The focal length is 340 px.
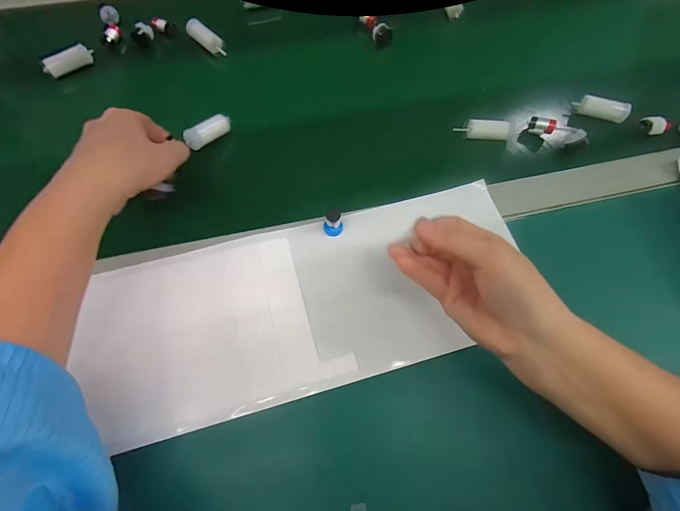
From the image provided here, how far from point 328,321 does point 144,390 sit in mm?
156

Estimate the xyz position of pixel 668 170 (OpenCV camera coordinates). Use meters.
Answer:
(0.346, -0.089, 0.361)

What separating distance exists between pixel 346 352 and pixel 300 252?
10.1 cm

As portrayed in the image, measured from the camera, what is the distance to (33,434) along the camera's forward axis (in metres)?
0.176

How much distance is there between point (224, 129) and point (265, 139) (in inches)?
6.61

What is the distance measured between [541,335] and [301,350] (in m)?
0.178

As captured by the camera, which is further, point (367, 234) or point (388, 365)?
point (367, 234)

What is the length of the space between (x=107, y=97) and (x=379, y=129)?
1.277ft

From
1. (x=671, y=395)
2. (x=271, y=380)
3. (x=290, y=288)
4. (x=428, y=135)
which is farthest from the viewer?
(x=428, y=135)

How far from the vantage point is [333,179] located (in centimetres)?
57.3

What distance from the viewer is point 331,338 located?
0.297 m

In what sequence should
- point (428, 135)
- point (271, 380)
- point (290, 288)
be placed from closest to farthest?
1. point (271, 380)
2. point (290, 288)
3. point (428, 135)

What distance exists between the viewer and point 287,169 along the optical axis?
1.820 feet

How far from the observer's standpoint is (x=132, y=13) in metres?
0.443

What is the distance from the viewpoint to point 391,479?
316mm

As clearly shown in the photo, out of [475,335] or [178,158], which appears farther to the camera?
[178,158]

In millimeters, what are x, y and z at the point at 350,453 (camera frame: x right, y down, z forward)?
(10, 190, 330)

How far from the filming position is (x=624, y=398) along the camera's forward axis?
20.1 centimetres

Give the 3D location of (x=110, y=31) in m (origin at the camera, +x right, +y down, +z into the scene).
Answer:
(-0.289, -0.282, 0.432)

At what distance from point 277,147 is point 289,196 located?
79mm

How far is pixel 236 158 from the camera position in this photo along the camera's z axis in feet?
1.694

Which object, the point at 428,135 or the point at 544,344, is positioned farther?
the point at 428,135

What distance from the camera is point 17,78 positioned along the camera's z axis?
0.555 meters
